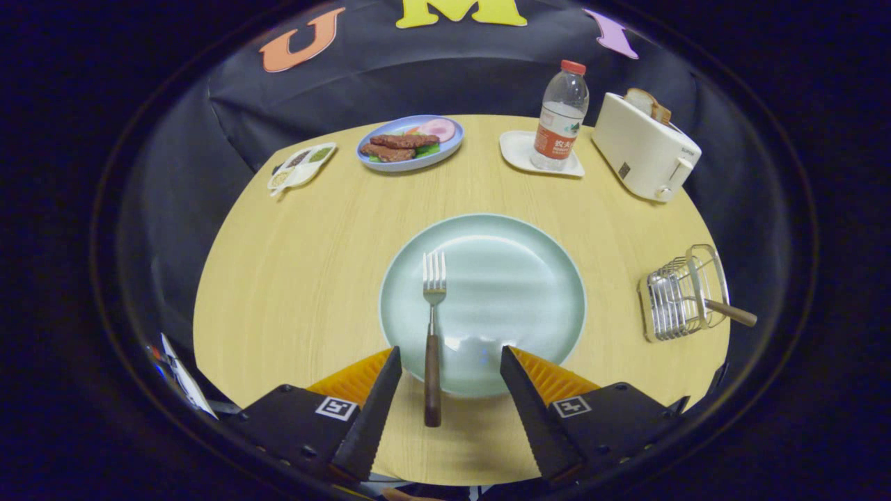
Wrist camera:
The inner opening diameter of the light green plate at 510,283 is 19.5 centimeters.
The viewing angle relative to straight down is 29°.
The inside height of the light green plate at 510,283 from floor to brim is 2.1 centimeters.
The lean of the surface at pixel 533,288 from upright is 86°.
